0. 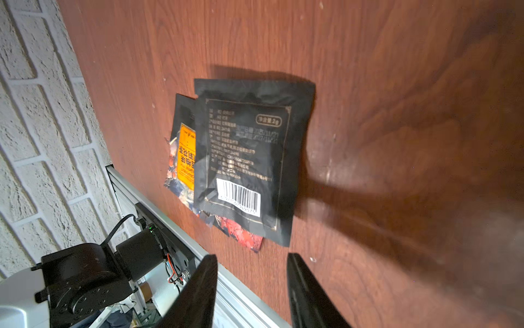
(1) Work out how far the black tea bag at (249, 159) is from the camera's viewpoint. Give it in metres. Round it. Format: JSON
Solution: {"value_m": 0.11}
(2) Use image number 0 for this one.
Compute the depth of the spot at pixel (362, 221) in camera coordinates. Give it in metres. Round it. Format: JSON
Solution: {"value_m": 0.09}
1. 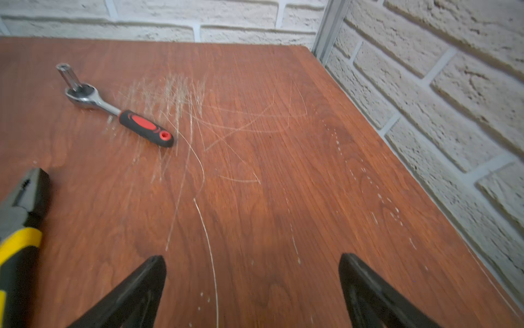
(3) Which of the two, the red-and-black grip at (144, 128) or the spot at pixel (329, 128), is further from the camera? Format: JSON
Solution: {"value": "spot at pixel (329, 128)"}
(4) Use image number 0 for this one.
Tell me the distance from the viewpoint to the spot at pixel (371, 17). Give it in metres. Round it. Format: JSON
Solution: {"value_m": 0.07}
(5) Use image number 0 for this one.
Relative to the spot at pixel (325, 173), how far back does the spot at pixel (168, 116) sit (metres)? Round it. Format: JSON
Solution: {"value_m": 0.09}
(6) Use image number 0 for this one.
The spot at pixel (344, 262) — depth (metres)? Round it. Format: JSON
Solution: {"value_m": 0.11}
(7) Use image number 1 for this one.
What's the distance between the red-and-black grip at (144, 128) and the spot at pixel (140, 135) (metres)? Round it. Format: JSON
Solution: {"value_m": 0.01}
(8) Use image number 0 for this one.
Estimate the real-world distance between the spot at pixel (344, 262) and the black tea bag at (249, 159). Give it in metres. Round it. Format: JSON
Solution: {"value_m": 0.08}
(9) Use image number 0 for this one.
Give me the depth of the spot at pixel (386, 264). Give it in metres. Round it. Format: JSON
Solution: {"value_m": 0.09}
